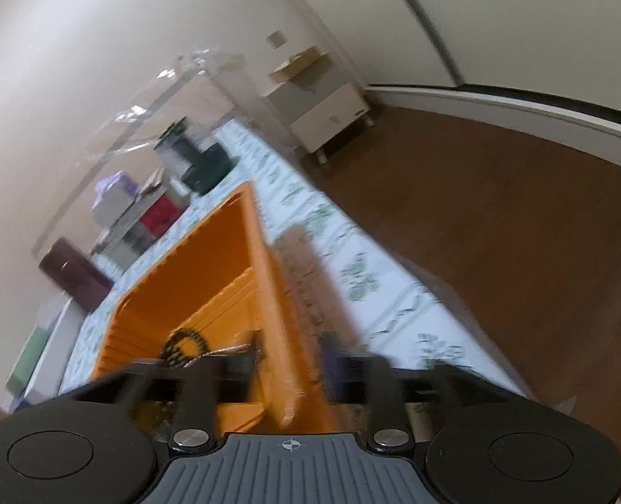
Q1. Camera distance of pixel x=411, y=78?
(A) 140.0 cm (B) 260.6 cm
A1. (A) 140.0 cm

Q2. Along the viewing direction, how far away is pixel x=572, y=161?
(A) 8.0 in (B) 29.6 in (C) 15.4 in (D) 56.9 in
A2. (B) 29.6 in

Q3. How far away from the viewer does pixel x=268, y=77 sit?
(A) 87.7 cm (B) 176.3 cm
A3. (B) 176.3 cm

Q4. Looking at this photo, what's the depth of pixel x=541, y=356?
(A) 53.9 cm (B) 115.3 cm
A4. (A) 53.9 cm

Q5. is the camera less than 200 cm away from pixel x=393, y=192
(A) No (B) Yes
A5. (B) Yes

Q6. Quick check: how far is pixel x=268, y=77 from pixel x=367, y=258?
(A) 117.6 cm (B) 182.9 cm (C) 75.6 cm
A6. (B) 182.9 cm

